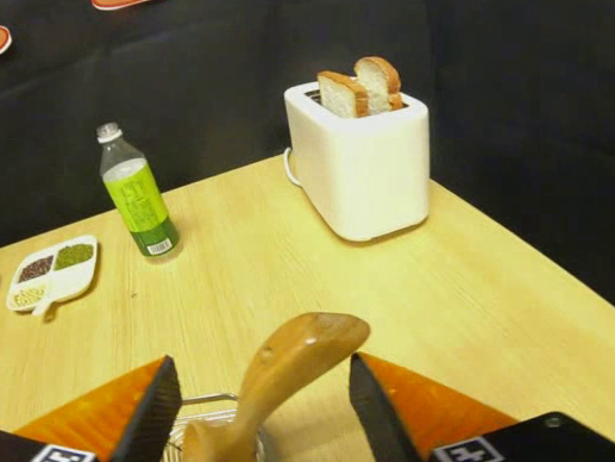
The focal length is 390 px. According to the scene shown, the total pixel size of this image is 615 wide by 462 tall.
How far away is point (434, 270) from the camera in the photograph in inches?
15.18

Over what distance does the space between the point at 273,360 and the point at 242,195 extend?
0.50 m

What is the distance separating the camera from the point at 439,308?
0.34 metres

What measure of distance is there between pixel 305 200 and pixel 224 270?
0.592ft

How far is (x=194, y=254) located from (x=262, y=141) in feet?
1.10

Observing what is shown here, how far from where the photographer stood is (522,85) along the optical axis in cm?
55.4

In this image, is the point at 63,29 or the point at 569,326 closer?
the point at 569,326

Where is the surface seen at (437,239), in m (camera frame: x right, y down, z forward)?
(0.152, 0.014, 0.426)

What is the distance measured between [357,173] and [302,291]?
151mm

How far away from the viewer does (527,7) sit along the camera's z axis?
1.491 ft

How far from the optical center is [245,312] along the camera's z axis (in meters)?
0.39

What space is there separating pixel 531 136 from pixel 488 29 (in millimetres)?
234

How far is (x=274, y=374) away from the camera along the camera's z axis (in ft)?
0.45

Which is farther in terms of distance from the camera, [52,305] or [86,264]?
[86,264]

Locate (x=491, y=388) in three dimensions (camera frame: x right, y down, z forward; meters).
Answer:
(0.152, 0.146, 0.257)

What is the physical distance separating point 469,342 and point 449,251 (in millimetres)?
134

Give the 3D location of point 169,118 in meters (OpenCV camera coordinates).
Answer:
(-0.250, -0.231, 0.631)

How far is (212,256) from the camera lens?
487 mm

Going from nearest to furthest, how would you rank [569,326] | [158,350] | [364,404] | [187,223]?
[364,404] < [569,326] < [158,350] < [187,223]

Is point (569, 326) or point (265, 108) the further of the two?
point (265, 108)

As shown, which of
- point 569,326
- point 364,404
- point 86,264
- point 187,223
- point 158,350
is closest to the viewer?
point 364,404

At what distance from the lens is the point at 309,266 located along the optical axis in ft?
1.43

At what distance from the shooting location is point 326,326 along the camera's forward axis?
0.447ft
